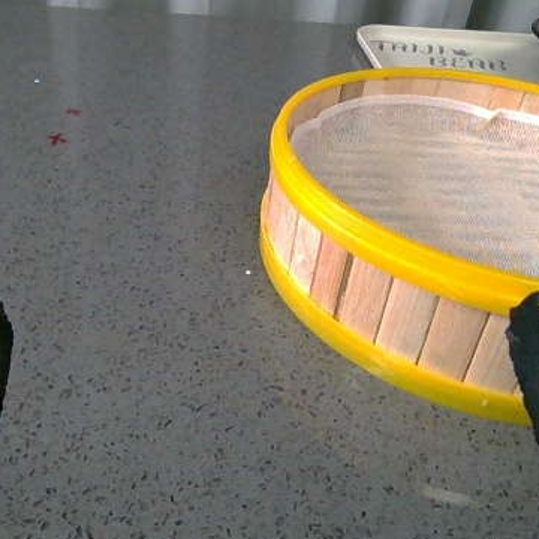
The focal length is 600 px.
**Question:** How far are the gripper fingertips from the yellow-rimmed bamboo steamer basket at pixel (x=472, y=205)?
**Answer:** Estimated at 256 mm.

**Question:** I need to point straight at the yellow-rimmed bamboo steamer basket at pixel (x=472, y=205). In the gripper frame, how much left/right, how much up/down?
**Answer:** Go 136 mm right and 93 mm down.

